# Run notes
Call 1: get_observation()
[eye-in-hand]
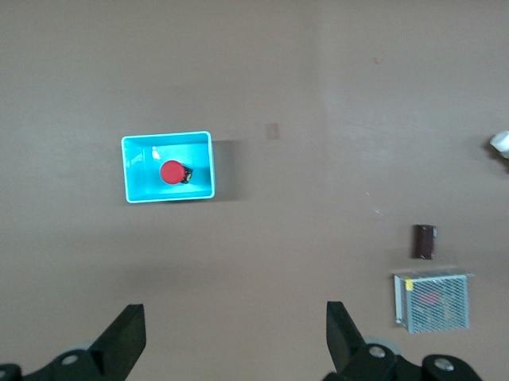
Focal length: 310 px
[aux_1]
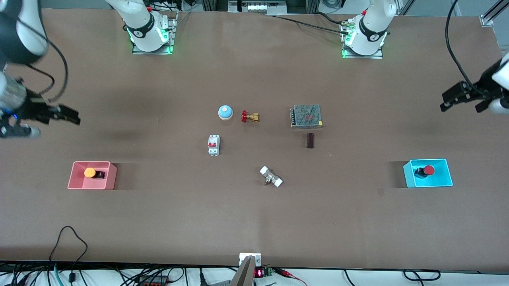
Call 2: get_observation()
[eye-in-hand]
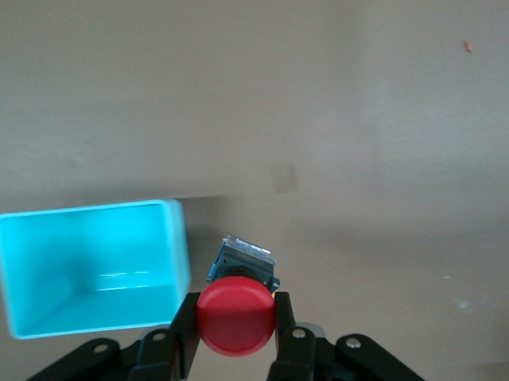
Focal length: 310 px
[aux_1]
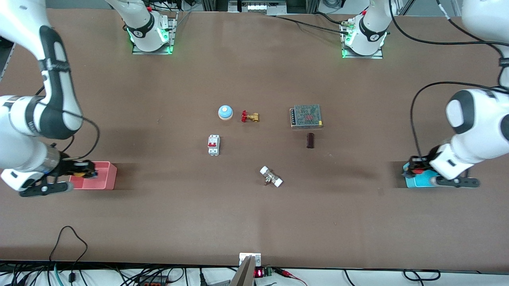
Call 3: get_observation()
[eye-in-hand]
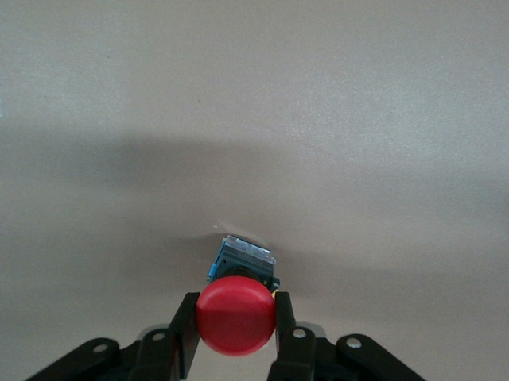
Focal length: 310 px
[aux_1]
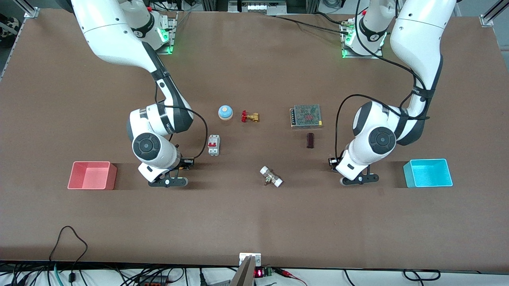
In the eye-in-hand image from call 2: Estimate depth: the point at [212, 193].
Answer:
About 12.9 inches
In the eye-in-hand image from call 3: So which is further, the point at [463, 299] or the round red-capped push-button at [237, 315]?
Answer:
The point at [463, 299]
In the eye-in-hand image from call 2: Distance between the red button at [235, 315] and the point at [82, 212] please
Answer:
About 10.1 inches
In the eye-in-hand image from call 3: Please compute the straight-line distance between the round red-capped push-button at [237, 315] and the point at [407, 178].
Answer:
About 5.8 inches
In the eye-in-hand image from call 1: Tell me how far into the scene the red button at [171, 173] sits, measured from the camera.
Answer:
About 19.6 inches
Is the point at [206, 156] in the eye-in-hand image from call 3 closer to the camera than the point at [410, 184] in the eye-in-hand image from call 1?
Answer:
Yes
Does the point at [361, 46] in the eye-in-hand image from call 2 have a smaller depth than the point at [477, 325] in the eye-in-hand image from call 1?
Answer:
Yes
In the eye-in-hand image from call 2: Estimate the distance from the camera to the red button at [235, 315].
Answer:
About 5.9 inches
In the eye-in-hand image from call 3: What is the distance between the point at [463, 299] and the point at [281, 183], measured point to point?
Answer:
About 6.5 inches
